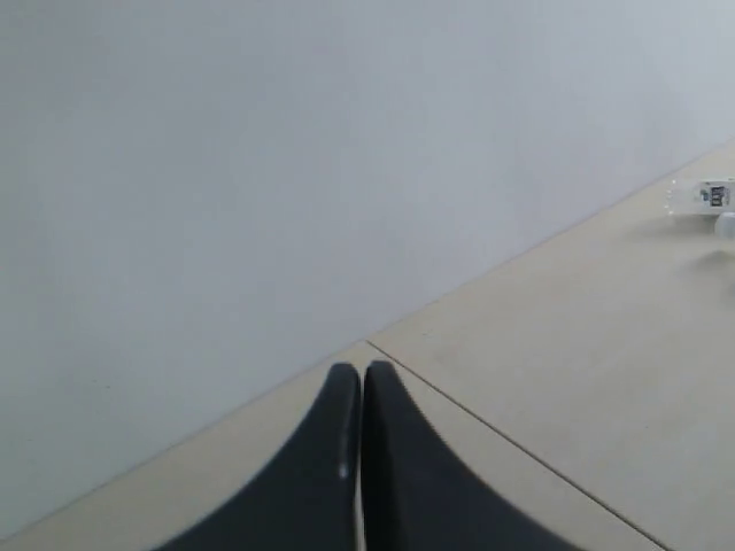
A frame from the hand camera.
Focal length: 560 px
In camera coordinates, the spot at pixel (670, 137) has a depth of 1.129 meters.
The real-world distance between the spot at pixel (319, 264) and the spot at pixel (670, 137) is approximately 0.773 meters.
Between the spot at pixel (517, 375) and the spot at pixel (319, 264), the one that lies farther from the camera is the spot at pixel (319, 264).
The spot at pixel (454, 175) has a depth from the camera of 0.906 meters.
